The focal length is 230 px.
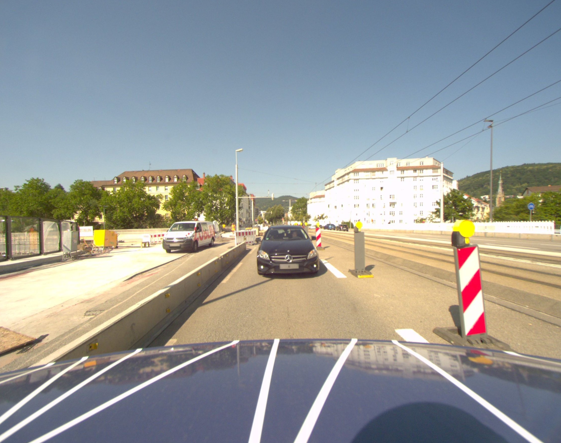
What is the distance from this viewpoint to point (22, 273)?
27.6ft

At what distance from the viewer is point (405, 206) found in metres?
77.8

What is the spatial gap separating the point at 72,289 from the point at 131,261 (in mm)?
5444

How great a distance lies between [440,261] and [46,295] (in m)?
12.0

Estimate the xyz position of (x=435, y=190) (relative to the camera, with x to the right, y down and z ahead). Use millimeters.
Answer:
(50876, -10295, 76365)

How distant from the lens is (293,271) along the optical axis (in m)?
5.92

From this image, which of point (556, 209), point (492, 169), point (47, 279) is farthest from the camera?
point (556, 209)

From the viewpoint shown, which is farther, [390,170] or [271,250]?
[390,170]

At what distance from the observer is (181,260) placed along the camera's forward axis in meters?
11.8

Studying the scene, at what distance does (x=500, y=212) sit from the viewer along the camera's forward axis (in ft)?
187

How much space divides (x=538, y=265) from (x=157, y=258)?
1558 centimetres

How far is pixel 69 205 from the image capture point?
64.7 meters

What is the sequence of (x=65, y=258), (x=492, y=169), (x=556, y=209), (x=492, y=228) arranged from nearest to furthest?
(x=65, y=258) < (x=492, y=228) < (x=492, y=169) < (x=556, y=209)

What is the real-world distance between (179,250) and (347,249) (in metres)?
9.62

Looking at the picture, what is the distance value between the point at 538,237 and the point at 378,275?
774 inches

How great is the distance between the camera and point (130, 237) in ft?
126

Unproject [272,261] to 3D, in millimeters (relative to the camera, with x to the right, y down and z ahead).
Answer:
(-211, 1040, 5997)

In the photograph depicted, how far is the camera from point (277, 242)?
27.3ft

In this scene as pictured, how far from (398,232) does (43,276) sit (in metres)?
40.4

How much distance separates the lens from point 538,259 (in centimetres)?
830

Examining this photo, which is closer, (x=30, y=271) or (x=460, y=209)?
(x=30, y=271)

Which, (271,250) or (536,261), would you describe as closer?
(271,250)

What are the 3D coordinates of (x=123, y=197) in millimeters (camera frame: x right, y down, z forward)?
(-44514, -6791, 64441)
